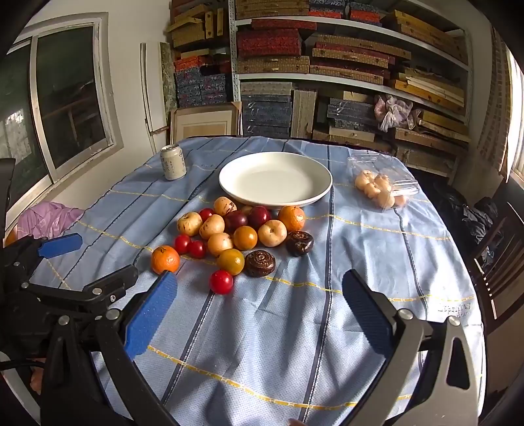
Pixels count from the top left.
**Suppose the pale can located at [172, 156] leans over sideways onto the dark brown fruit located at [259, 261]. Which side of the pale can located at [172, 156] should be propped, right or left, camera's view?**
right

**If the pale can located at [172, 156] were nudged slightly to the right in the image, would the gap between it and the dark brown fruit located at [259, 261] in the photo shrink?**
yes

